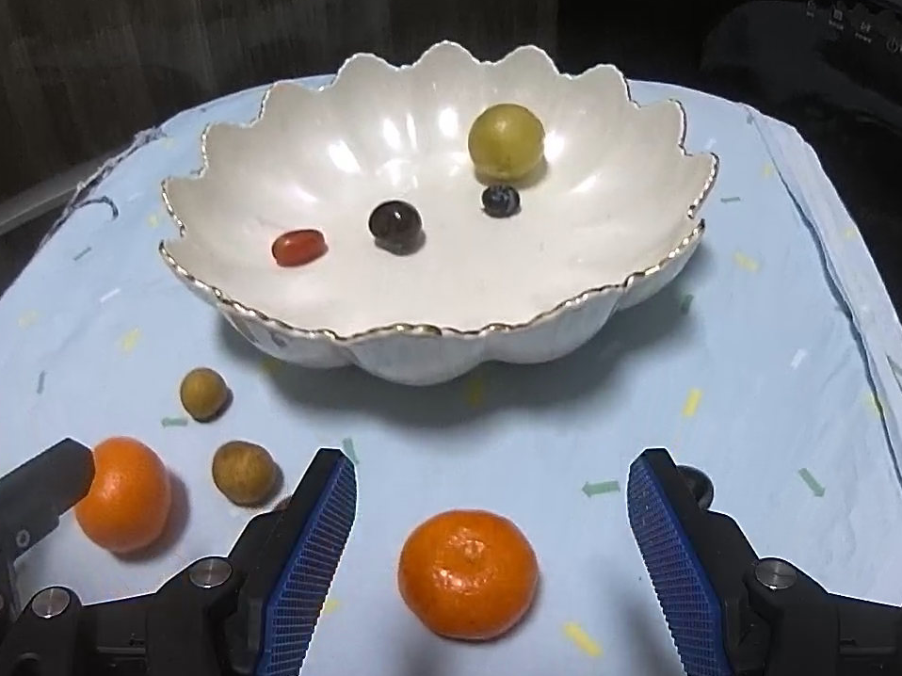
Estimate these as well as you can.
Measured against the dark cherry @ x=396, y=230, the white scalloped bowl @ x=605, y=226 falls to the right in the image.
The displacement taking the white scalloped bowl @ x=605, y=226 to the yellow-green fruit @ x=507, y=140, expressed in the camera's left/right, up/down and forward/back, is 55 millimetres to the left, 54 millimetres up and 15 millimetres forward.
